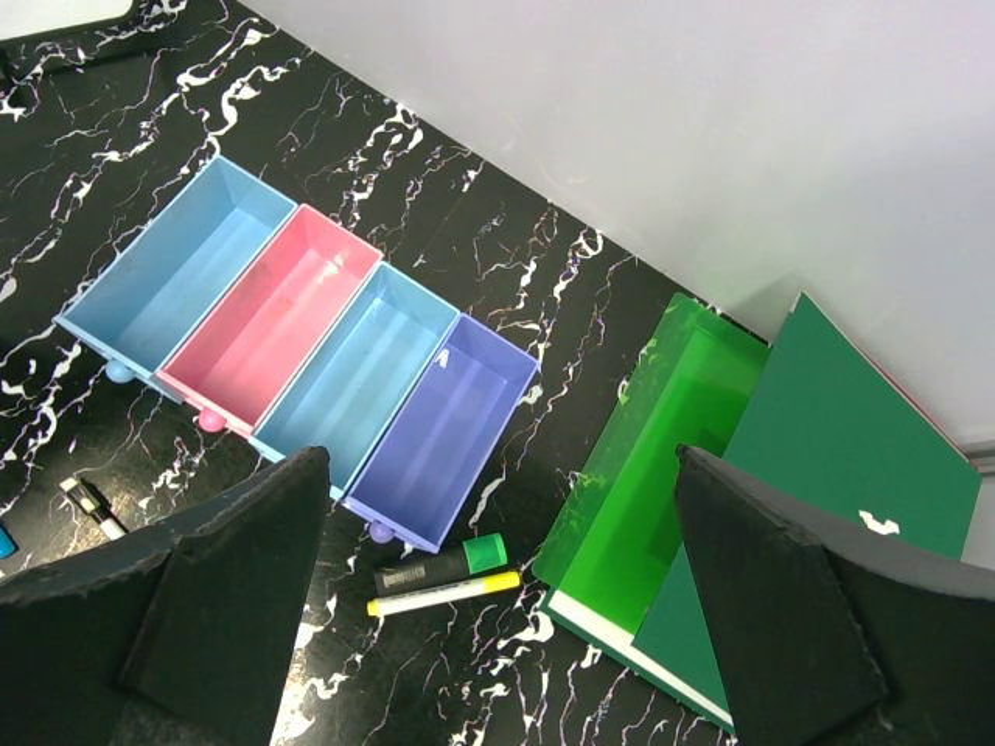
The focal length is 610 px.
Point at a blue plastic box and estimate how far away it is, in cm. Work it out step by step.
Position in the image: (136, 314)
Opposite edges: (107, 370), (236, 166)
Size in the image = √((236 - 107)² + (370 - 166)²) = 241 px
Physical size ≈ 17.9 cm
Distance = focal length · physical size / size in the image = 610 · 17.9 / 241 = 45.3 cm
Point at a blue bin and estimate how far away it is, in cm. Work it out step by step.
Position in the image: (412, 488)
Opposite edges: (383, 539), (499, 336)
Size in the image = √((499 - 383)² + (539 - 336)²) = 234 px
Physical size ≈ 18.0 cm
Distance = focal length · physical size / size in the image = 610 · 18.0 / 234 = 46.9 cm
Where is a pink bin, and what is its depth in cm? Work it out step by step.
Position in the image: (246, 350)
Opposite edges: (199, 409), (347, 234)
Size in the image = √((347 - 199)² + (409 - 234)²) = 229 px
Physical size ≈ 17.5 cm
Distance = focal length · physical size / size in the image = 610 · 17.5 / 229 = 46.6 cm
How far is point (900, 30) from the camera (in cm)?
33.3
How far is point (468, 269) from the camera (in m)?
0.57
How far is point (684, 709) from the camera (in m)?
0.52
